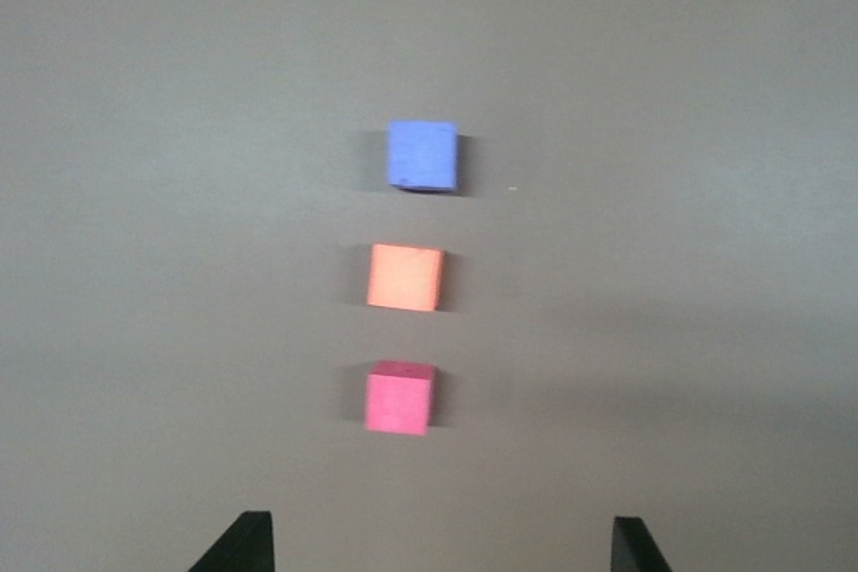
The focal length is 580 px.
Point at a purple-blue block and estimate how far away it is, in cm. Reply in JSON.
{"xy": [423, 147], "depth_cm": 53.2}
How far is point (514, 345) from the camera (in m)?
0.625
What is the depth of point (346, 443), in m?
0.644
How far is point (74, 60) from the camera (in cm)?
56.8
